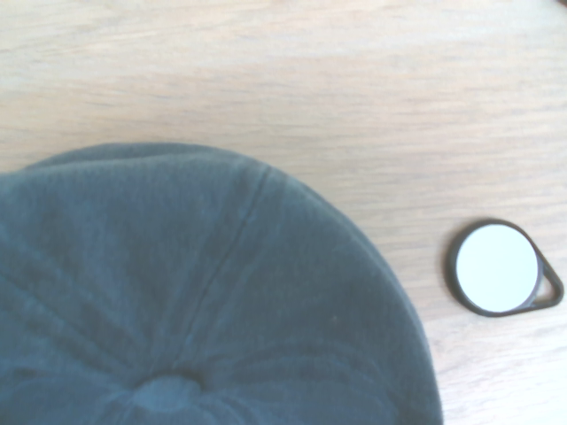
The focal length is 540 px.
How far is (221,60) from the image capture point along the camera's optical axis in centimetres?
18.2

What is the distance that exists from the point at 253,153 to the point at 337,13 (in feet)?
0.19

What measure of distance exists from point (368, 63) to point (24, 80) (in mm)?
114

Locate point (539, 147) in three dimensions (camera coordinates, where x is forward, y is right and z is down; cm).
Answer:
(19.5, 9.2, -2.2)

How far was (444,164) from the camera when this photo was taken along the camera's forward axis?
19.1cm

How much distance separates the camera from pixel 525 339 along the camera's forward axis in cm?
19.3

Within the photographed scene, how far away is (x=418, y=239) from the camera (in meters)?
0.19

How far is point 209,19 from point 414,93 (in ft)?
0.24

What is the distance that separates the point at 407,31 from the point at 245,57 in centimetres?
5.8

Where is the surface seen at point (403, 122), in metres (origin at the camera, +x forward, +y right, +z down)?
(0.189, 0.042, -0.030)

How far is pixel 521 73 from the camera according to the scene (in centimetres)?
19.5

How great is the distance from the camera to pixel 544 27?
0.645ft

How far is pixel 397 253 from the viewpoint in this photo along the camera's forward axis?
18.8cm

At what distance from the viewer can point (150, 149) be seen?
17.6cm

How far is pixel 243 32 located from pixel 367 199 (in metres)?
0.07

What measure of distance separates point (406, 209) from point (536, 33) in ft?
0.26

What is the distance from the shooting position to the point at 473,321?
0.19 meters

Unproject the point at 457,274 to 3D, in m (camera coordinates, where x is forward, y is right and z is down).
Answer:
(0.186, 0.060, 0.023)
